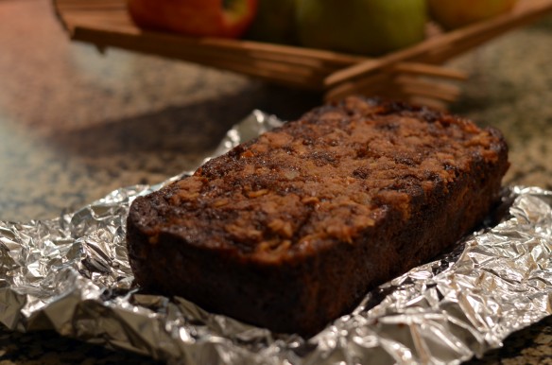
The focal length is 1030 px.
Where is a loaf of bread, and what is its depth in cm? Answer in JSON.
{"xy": [318, 211], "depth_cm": 47.8}
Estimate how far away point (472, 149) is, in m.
0.545
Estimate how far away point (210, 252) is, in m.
0.457
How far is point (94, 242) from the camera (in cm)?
53.6
